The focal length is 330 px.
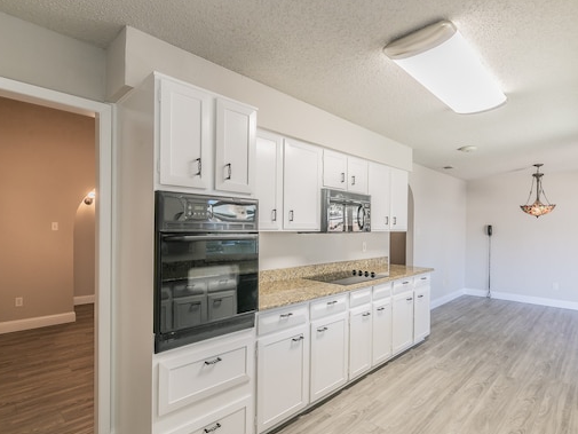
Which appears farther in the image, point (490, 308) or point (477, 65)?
point (490, 308)

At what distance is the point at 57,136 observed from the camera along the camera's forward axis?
15.9ft

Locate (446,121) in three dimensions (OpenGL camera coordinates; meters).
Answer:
(1.71, 1.02, -3.52)

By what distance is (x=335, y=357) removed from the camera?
2.88 metres

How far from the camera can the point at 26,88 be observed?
202 cm

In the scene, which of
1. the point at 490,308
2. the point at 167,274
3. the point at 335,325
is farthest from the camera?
the point at 490,308

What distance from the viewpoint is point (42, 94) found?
81.5 inches

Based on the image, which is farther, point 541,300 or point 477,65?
point 541,300

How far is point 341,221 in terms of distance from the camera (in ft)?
11.1

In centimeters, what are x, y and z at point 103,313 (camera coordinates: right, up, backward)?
(-124, -65, -219)

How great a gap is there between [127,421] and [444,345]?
382 cm

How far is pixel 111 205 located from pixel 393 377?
10.1 feet

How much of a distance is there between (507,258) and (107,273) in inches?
300

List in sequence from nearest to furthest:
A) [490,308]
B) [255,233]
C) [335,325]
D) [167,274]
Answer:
1. [167,274]
2. [255,233]
3. [335,325]
4. [490,308]

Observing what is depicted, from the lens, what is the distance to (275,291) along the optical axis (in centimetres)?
287

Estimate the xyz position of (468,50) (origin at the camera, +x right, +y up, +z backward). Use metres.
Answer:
(1.15, 1.05, -2.10)

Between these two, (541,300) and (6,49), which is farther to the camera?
(541,300)

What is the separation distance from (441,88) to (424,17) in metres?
0.81

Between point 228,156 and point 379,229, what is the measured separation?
8.18 ft

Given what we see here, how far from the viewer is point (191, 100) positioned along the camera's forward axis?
1940 millimetres

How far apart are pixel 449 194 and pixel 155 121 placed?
6.49m

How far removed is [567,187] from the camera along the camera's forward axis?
632cm

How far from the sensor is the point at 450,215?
6870 mm
